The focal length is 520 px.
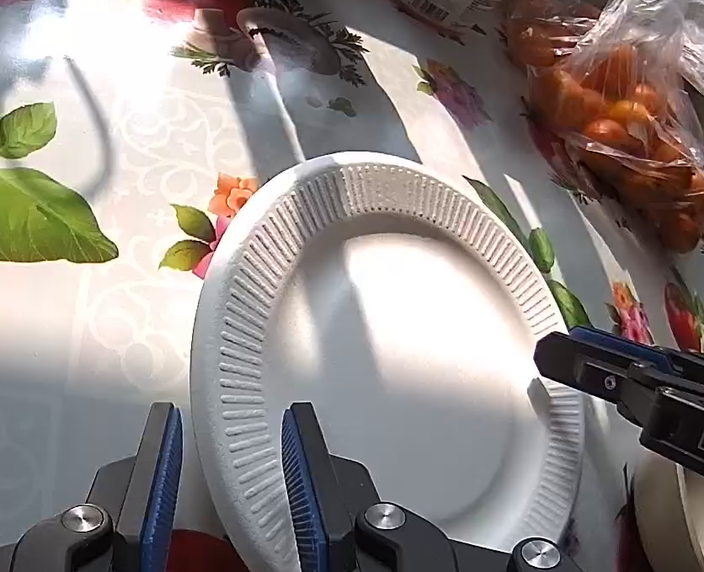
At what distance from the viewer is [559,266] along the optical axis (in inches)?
10.73

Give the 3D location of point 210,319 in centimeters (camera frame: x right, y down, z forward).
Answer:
(-3.6, 0.9, 12.9)

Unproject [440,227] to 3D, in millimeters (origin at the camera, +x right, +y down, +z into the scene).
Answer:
(36, -23, 207)

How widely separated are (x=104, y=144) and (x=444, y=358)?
147 millimetres

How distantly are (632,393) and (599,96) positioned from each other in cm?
25.9

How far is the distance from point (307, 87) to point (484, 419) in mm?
164

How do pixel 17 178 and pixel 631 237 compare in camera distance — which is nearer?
pixel 17 178

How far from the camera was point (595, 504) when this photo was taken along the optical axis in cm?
21.8

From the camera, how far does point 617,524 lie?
0.731ft

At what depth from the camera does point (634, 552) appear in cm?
22.3

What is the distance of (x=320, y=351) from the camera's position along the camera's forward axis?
162mm

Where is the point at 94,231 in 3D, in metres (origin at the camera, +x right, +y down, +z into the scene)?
(-0.080, -0.018, 0.148)

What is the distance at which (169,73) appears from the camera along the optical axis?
7.54 inches

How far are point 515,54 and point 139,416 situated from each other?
37.7 centimetres

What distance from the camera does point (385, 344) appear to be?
0.586 feet

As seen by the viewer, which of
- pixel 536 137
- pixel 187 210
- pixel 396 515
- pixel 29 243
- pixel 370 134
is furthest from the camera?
pixel 536 137

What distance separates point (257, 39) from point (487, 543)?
240 mm

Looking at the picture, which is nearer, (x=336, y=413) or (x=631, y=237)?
(x=336, y=413)

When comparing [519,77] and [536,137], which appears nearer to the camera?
[536,137]

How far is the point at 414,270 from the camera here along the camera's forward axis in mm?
198

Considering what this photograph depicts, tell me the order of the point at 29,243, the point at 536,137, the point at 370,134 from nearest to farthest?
the point at 29,243 → the point at 370,134 → the point at 536,137

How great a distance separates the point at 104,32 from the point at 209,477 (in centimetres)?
18.5

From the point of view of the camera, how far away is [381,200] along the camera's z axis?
0.191 m
